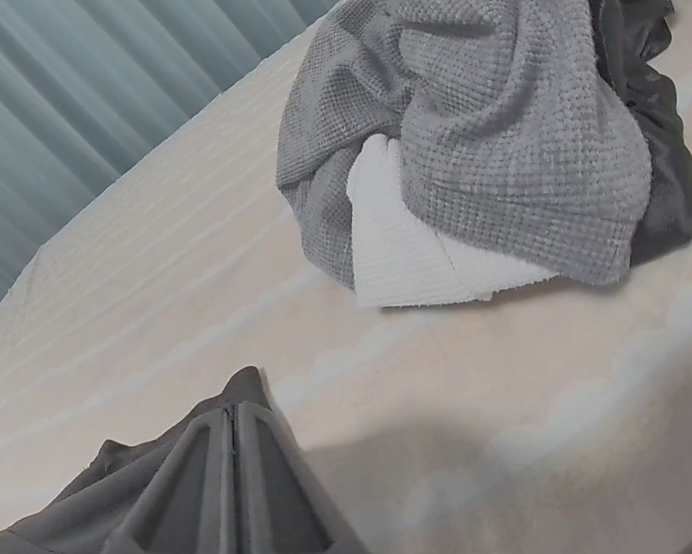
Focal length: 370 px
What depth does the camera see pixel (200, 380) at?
Pixel (200, 380) lies at roughly 23.0 centimeters from the camera.
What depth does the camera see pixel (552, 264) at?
Pixel (552, 264) lies at roughly 12.4 centimeters from the camera.
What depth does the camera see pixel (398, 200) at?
Pixel (398, 200) lies at roughly 16.9 centimeters from the camera.
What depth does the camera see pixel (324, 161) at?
Pixel (324, 161) lies at roughly 23.1 centimeters from the camera.
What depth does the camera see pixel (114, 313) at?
Pixel (114, 313) lies at roughly 35.9 centimeters from the camera.
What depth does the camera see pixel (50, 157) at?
Pixel (50, 157) lies at roughly 116.3 centimeters from the camera.
